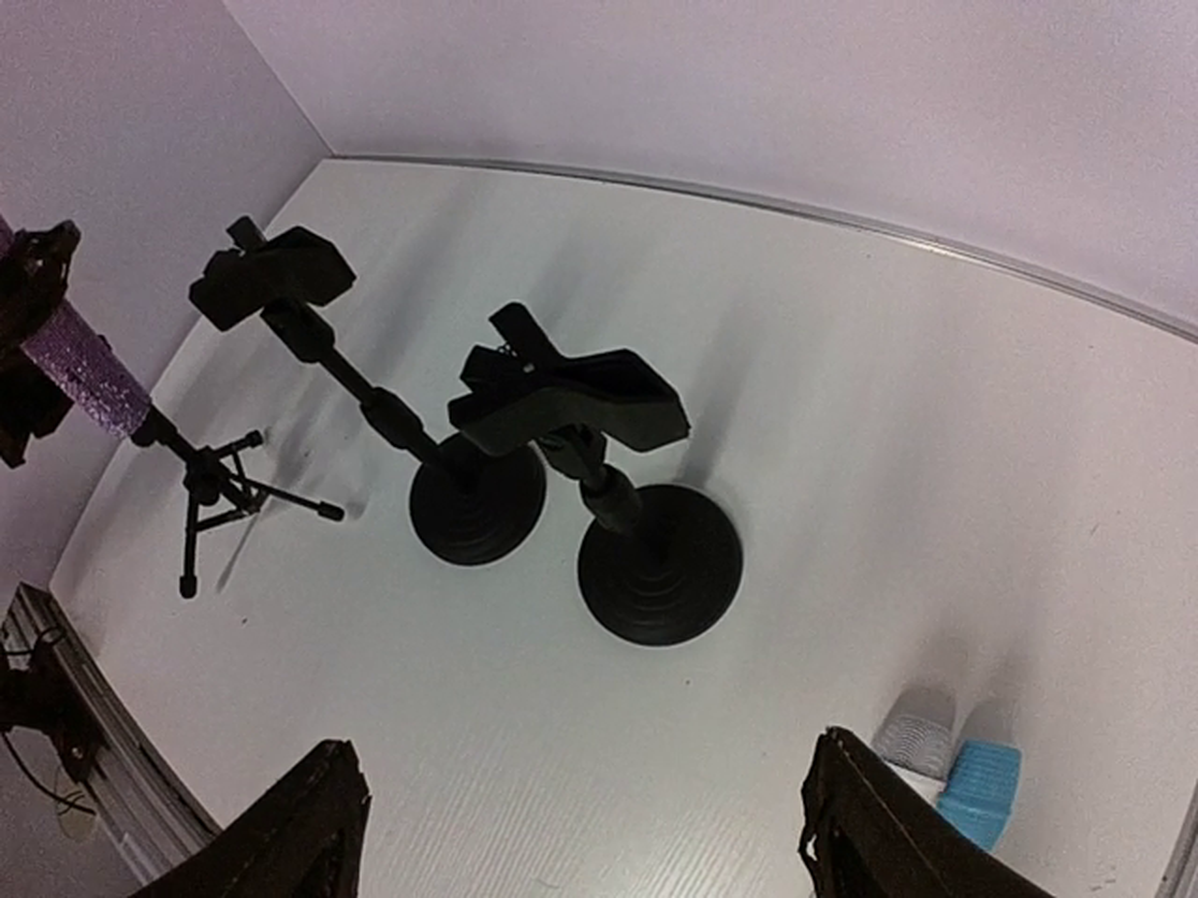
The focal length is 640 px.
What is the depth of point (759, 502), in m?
0.427
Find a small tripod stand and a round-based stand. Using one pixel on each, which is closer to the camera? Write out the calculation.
Small tripod stand: at (210, 481), depth ≈ 46.8 cm
Round-based stand: at (659, 590), depth ≈ 40.2 cm
Compare the depths: 40.2 < 46.8
Closer: round-based stand
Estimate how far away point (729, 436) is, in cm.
45.4
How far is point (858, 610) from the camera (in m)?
0.376
